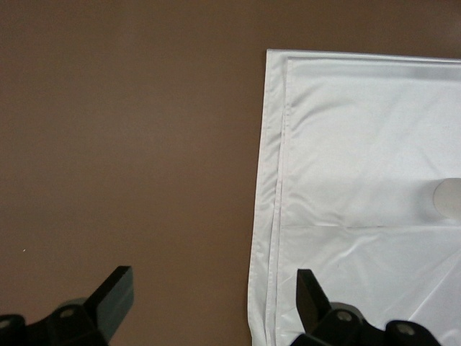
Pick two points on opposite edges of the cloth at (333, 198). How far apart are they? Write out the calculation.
Actual size ≈ 38.0 cm
Edge pixels: (256, 198), (431, 198)
Apparent size = 431 − 256 = 175 px
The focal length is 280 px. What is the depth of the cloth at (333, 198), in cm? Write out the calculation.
Depth = focal length × actual size ÷ apparent size = 280 × 38.0 ÷ 175 = 60.8 cm
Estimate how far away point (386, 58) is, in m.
0.573
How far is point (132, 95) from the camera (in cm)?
59.1
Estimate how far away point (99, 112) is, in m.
0.595
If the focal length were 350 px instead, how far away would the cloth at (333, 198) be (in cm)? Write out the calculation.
Depth = focal length × actual size ÷ apparent size = 350 × 38.0 ÷ 175 = 76.0 cm
